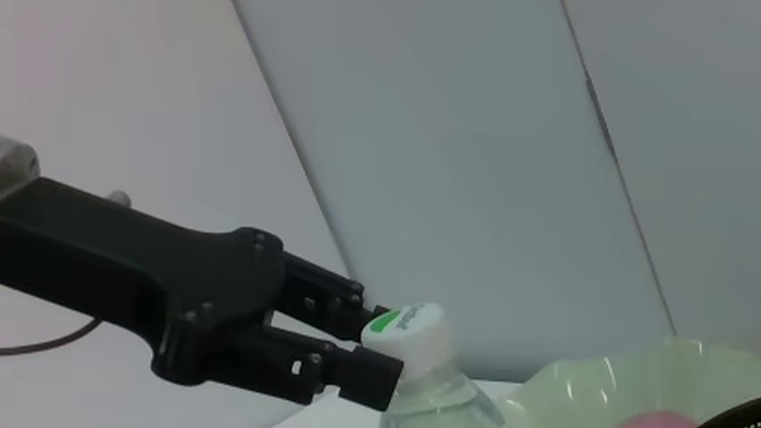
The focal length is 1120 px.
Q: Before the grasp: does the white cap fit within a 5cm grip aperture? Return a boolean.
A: True
